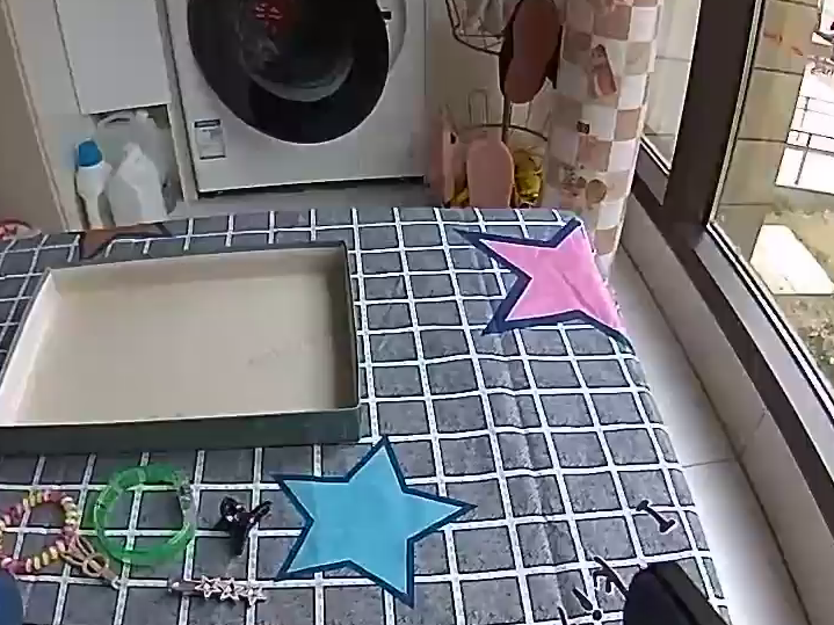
If you had to point to where the black clip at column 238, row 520 isn't, would you point right or left of centre? Right.
For a person standing where the camera is and facing the same way, which hand, left or right, is farther from the black clip? Right.
